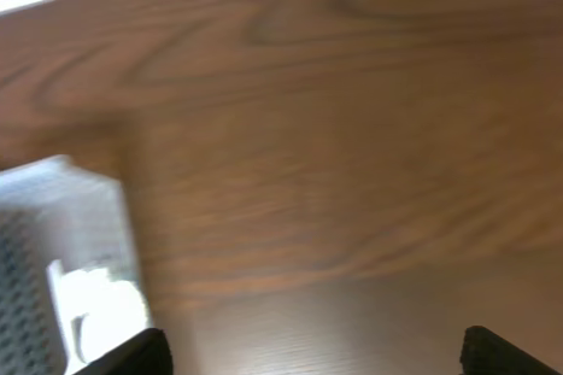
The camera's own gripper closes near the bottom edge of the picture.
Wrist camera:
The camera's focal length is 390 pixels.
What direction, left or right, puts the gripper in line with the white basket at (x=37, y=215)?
left
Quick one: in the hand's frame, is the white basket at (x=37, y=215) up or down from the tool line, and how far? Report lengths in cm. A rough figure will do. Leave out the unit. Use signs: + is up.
-10
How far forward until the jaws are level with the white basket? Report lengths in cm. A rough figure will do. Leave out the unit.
30
